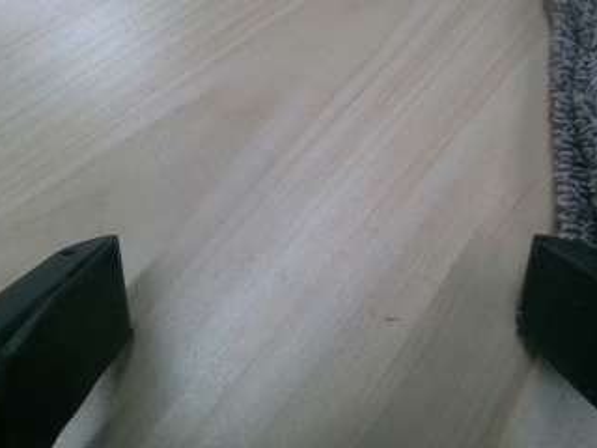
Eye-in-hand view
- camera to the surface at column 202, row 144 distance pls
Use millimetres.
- 120 millimetres
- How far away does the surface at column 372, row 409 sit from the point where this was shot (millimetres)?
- 90 millimetres
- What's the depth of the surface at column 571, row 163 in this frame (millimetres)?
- 122 millimetres
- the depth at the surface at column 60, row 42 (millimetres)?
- 137 millimetres
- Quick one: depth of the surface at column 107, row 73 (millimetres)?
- 131 millimetres
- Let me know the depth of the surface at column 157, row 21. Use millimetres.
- 143 millimetres
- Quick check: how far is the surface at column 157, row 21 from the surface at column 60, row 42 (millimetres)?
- 34 millimetres
